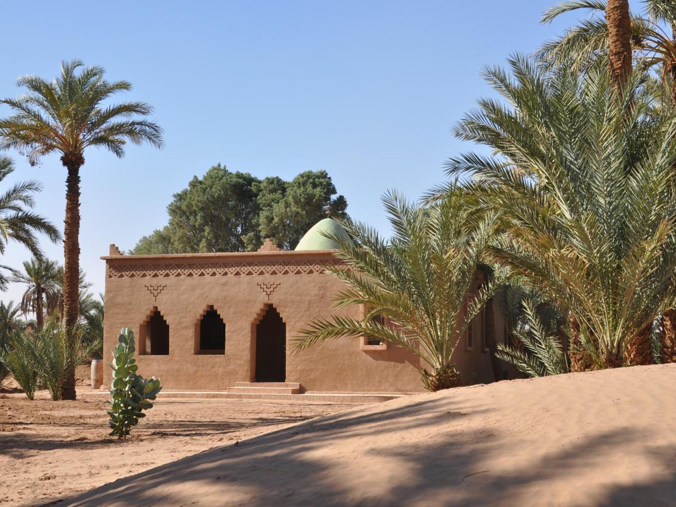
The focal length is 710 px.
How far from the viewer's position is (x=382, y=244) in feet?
39.1

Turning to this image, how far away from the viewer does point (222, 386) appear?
61.0ft

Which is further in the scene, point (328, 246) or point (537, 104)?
point (328, 246)

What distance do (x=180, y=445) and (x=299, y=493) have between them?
5.19 meters

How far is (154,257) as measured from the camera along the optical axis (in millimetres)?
19758

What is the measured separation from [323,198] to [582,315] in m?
30.2

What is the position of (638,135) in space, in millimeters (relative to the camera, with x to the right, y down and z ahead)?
(4365, -1716, 10172)

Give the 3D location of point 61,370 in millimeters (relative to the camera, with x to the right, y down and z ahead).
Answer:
(-6248, 2652, 16102)

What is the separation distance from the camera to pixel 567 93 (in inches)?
385

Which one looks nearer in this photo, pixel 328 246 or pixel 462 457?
pixel 462 457

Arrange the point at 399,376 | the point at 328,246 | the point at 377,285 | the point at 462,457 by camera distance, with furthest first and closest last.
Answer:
1. the point at 328,246
2. the point at 399,376
3. the point at 377,285
4. the point at 462,457

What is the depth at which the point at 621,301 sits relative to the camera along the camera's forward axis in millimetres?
9333

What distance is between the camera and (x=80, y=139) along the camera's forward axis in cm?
1766

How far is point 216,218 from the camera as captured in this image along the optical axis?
134 feet

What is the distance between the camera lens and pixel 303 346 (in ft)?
42.1

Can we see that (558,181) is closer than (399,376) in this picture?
Yes

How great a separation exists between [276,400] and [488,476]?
13.5 m

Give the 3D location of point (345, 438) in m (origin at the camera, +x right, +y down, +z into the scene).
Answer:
(0.06, 1.56, 5.95)

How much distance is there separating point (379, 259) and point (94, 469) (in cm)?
582

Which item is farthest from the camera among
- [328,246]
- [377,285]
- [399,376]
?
[328,246]

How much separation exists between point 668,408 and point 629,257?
3.69 m

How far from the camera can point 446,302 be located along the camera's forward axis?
11.2m

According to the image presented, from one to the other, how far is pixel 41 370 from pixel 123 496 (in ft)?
39.7
